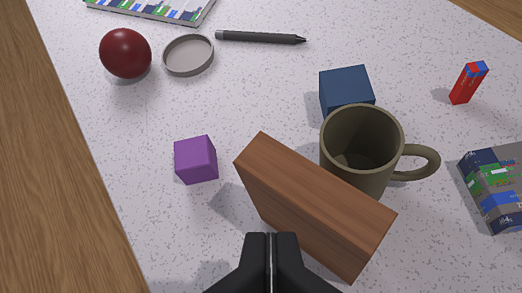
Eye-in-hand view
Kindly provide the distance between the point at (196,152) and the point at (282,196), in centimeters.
16.4
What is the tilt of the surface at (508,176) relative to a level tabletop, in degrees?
0
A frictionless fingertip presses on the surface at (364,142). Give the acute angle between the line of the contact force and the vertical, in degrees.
90
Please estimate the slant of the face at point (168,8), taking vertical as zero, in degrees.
90
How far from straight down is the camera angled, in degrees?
31
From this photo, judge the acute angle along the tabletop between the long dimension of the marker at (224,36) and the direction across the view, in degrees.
14
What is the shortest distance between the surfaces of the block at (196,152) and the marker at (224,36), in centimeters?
17.3
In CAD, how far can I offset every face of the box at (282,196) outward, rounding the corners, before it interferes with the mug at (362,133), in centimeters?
2.5
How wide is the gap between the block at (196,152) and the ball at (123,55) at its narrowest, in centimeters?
13.9
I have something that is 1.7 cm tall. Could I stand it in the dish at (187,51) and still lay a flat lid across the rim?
no
